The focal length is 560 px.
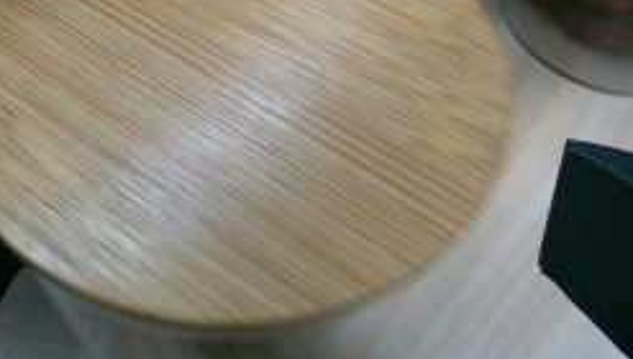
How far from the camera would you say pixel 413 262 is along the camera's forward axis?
6.3 centimetres

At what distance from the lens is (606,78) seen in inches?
7.81

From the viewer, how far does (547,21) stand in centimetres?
20.1

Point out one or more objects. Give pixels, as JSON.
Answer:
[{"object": "bamboo lid", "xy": [221, 96]}]

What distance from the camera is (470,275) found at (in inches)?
6.18

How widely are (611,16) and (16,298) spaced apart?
193 millimetres

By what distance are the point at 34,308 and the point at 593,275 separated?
0.119 m

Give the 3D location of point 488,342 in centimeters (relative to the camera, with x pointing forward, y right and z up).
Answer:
(14.8, 4.2, -4.1)

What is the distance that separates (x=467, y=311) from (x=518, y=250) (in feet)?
0.083

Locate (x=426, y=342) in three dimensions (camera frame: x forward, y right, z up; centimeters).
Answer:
(14.6, 2.7, -4.0)

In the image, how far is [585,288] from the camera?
0.086 meters

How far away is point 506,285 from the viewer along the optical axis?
15.7cm

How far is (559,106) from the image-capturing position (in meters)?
0.195

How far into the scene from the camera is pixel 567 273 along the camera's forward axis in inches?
3.48

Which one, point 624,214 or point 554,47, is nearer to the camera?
point 624,214
